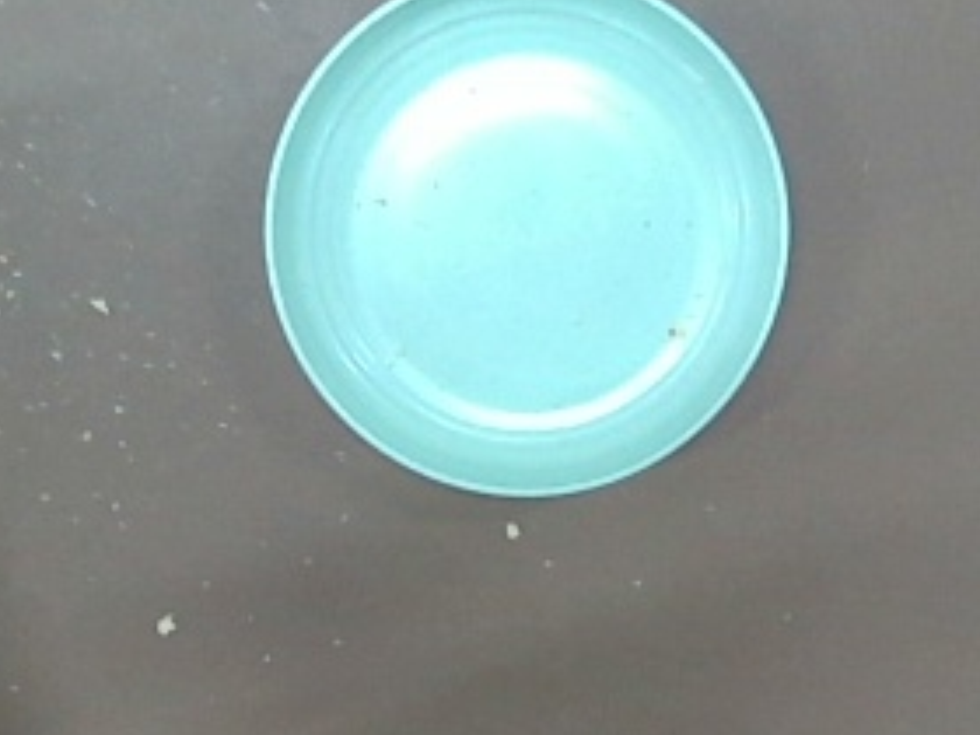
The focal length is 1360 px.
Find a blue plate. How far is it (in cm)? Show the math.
Position in the image: (523, 218)
Endpoints: (267, 229), (785, 229)
Size in pixels = 785 - 267 = 518 px
Physical size ≈ 19.6 cm
Depth = focal length * physical size / size in pixels = 1360 * 19.6 / 518 = 51.5 cm
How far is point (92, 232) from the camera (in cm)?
52.6
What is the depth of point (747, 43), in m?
0.517
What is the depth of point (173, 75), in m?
0.512
